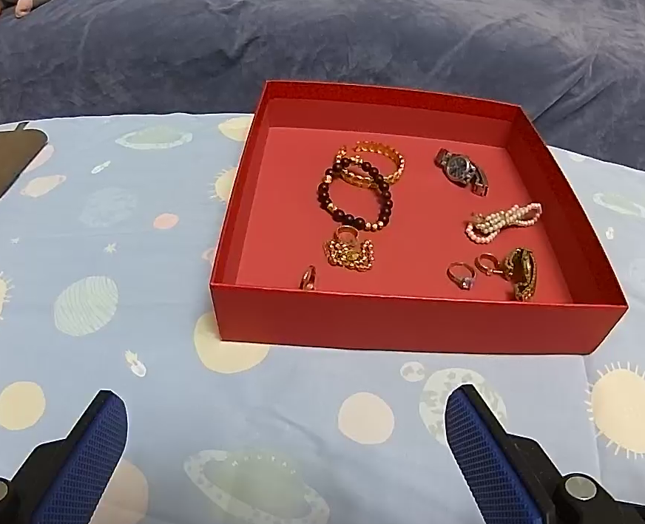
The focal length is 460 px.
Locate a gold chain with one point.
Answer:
(348, 250)

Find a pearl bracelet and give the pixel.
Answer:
(501, 220)

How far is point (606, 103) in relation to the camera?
767 millimetres

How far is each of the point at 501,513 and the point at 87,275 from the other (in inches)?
11.42

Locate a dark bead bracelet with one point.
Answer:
[353,200]

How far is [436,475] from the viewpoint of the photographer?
20.9cm

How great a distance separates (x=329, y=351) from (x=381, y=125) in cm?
24.0

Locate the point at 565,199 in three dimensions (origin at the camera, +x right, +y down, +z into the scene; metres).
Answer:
(0.183, -0.048, 0.309)

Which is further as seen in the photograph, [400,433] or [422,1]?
[422,1]

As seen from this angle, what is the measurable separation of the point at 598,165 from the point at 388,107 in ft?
0.78

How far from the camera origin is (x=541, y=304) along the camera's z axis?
22.4 cm

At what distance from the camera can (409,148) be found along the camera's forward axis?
405 mm

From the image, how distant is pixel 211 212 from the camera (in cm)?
33.5

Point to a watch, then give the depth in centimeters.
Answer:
(461,168), 36.9 centimeters

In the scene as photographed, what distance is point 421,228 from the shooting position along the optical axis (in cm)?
33.4

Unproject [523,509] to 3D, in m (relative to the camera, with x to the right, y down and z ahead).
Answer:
(0.038, 0.045, 0.070)

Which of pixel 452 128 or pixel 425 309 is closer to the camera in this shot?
pixel 425 309

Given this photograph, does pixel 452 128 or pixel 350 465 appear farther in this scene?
pixel 452 128

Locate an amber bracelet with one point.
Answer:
(378, 160)

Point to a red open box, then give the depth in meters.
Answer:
(404, 327), 0.241 meters

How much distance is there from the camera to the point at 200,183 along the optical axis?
358 mm

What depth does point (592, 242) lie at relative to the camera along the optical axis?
271 millimetres

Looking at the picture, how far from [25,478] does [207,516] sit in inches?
5.88
